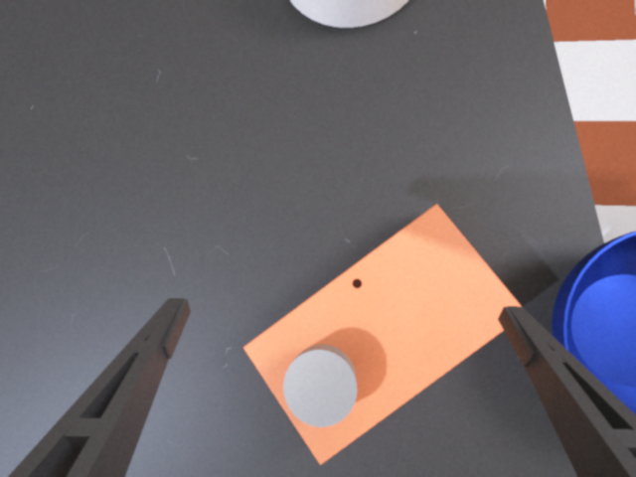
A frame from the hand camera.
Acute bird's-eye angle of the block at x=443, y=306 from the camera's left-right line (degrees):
36
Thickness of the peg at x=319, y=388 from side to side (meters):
0.031
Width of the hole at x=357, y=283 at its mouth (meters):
0.005
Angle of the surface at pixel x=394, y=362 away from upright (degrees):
90
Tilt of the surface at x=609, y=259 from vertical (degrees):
49
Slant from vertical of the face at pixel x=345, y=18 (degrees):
0
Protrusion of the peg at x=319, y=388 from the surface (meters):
0.013
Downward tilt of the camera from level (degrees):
81
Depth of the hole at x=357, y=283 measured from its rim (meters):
0.008
